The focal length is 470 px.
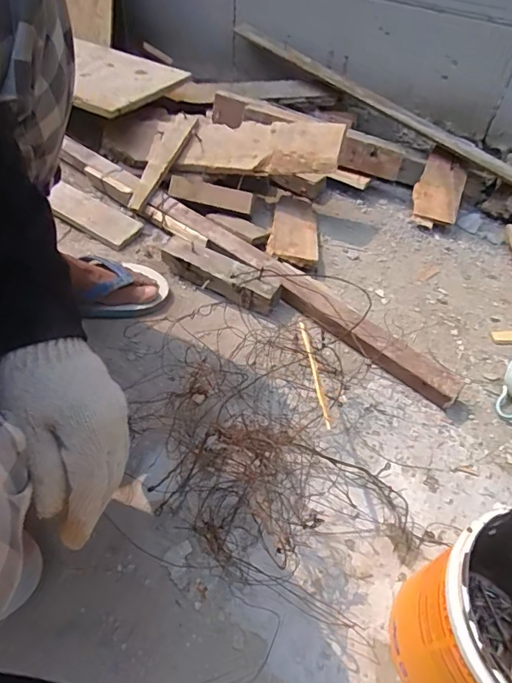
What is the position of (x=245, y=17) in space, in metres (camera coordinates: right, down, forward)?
(-0.025, -0.768, 1.107)

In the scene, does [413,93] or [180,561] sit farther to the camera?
[413,93]

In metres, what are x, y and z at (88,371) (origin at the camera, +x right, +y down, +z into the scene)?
(-0.114, 0.021, 0.319)

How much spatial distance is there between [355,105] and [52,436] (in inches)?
39.88

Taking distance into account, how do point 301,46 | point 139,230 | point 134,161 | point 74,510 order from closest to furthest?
point 74,510 < point 139,230 < point 134,161 < point 301,46

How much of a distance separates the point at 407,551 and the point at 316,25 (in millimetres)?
1069

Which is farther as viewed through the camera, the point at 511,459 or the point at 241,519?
the point at 511,459

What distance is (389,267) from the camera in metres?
0.830

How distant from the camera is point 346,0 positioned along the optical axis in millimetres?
975

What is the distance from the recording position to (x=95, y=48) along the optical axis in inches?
41.15

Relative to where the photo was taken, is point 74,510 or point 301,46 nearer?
point 74,510

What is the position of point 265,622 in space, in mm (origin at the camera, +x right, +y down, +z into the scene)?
(9, 267, 444)

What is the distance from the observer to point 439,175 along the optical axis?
938 millimetres

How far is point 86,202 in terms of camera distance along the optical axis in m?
0.839

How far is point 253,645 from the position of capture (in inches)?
17.04

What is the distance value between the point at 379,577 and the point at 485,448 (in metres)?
0.226

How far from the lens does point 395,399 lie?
636mm

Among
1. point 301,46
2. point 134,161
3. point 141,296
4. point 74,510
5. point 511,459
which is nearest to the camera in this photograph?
point 74,510

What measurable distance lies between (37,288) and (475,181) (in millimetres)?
925

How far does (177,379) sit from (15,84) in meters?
0.368

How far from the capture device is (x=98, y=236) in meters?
0.811

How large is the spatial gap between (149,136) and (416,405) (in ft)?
2.375

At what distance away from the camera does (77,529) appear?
1.007 feet
